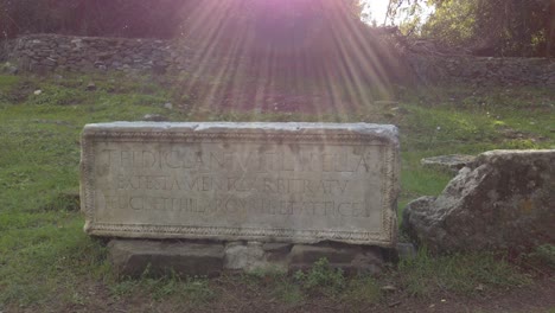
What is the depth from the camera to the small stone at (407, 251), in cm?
379.7
